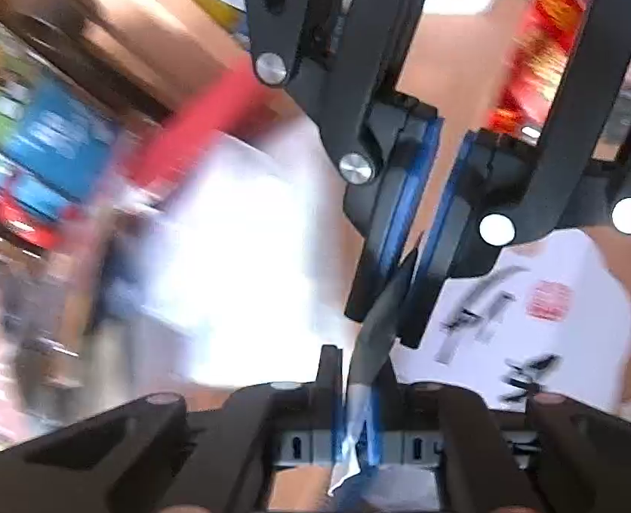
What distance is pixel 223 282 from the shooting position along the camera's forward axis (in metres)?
0.179

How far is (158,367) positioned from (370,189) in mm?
102

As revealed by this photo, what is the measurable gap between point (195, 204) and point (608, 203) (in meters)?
0.126

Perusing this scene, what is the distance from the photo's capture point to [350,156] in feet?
0.391

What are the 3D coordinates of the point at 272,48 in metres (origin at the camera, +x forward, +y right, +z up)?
(0.109, -0.009, 0.042)

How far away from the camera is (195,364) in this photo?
18.3 cm

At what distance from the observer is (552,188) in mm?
103

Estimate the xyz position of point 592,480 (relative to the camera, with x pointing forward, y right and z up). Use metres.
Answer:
(0.066, 0.037, -0.031)

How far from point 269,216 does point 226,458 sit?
0.108 m

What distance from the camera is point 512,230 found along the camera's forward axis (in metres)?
0.113

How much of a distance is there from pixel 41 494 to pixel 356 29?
0.096 m

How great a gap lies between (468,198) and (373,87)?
0.031 meters

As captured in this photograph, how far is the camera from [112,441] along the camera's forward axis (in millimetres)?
87

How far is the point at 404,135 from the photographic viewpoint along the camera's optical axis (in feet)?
0.382

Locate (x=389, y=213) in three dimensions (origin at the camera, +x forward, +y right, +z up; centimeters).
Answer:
(12.3, 1.6, 0.9)

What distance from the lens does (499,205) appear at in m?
0.115

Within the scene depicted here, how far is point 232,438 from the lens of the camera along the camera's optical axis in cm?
8.7
